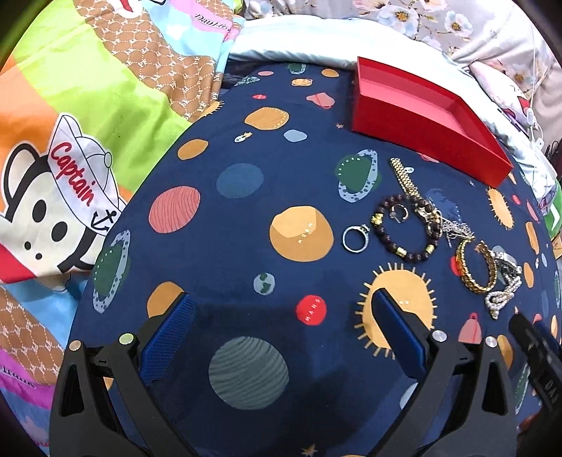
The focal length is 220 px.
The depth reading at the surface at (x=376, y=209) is 16.9 centimetres.
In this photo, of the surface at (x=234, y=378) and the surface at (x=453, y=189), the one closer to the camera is the surface at (x=234, y=378).
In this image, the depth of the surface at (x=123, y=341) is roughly 5.9 centimetres.
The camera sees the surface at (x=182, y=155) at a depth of 20.2 centimetres.
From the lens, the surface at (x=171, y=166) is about 19.3 centimetres away.
